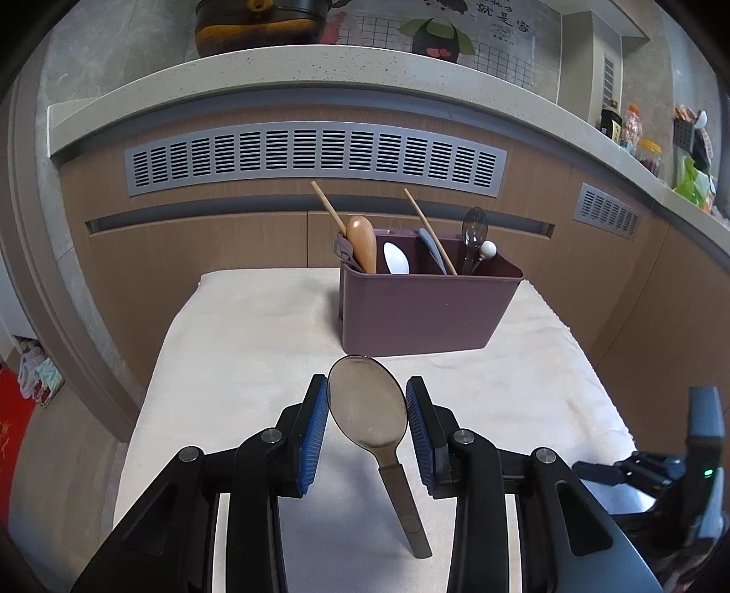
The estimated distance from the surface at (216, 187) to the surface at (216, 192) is 0.9 cm.
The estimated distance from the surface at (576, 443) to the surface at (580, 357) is 14.8 cm.
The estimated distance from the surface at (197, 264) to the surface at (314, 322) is 24.6 cm.
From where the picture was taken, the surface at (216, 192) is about 33.9 cm away.
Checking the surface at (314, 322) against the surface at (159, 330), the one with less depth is the surface at (314, 322).
